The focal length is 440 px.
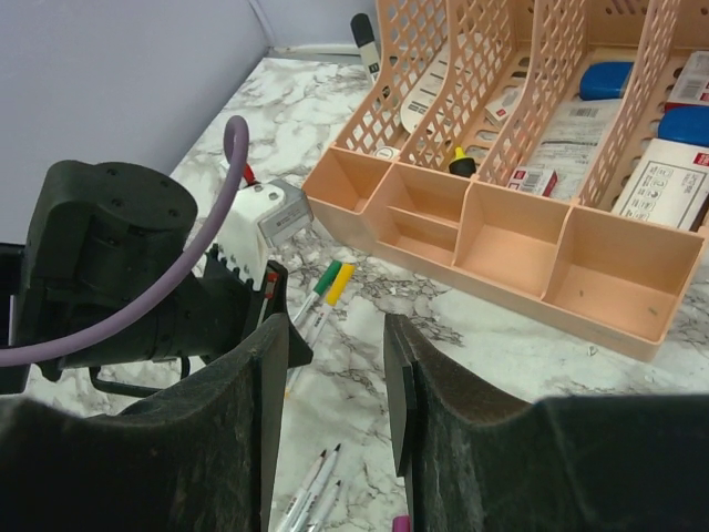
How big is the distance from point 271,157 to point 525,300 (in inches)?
16.33

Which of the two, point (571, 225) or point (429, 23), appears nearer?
point (571, 225)

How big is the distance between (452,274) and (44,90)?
0.573 metres

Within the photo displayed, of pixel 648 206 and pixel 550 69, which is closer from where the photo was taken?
pixel 648 206

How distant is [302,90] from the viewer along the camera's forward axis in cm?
67.3

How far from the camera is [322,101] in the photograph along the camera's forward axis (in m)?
0.640

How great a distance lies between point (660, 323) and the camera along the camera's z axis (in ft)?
1.094

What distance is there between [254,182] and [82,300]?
0.450 feet

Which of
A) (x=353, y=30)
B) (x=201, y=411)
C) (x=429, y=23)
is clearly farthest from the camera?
(x=353, y=30)

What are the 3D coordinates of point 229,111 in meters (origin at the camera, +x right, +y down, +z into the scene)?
(-0.211, -0.261, 0.725)

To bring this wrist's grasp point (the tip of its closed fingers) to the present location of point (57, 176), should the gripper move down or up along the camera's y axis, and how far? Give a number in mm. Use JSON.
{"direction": "up", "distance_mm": 62}

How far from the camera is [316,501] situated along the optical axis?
0.373m

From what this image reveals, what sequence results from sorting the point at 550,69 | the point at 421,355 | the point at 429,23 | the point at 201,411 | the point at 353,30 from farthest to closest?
the point at 353,30 → the point at 429,23 → the point at 550,69 → the point at 421,355 → the point at 201,411

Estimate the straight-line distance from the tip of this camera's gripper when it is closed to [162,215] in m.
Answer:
0.125

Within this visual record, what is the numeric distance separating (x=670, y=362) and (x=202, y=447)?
367 mm

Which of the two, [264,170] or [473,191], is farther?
[264,170]

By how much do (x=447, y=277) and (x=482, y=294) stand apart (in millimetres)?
35

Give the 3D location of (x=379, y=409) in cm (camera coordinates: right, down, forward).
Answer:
(2.0, 12.6, 38.9)

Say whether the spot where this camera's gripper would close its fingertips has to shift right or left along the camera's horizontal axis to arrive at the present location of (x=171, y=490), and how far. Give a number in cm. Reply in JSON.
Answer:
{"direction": "left", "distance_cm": 1.8}

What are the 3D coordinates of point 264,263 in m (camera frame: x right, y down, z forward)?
(-0.062, -0.003, 0.292)

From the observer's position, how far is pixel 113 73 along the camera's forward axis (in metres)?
0.618

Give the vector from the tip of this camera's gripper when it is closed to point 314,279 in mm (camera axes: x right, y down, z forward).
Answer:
(-40, -5, 337)

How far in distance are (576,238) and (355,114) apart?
0.250m

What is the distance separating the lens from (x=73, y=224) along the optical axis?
203 mm

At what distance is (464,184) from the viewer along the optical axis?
0.367 metres

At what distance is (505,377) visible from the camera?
1.184 feet

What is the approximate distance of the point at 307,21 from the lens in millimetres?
700
